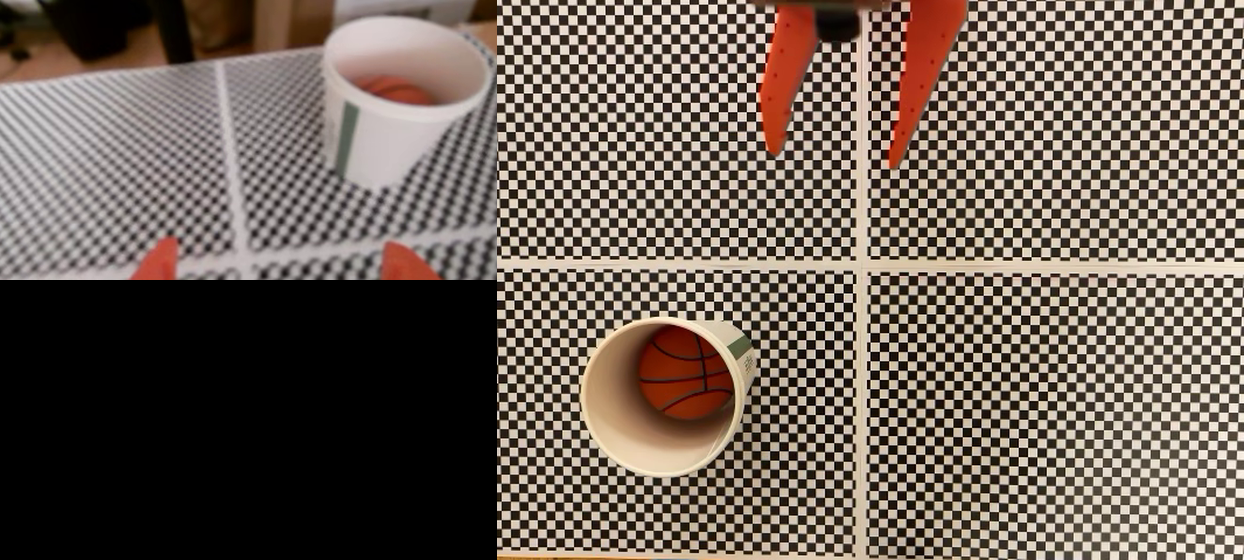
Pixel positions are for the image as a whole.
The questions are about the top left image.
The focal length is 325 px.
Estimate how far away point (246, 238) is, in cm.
21.8
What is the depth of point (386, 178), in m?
0.229
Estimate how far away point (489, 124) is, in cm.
26.2
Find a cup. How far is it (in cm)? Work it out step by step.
Location: (387, 135)
Endpoints: (326, 146), (446, 28)
Span in the image = sqrt((446 - 326)**2 + (146 - 28)**2) = 168 px
Real span ~ 11.2 cm
Distance = focal length * real span / span in the image = 325 * 11.2 / 168 = 21.7 cm
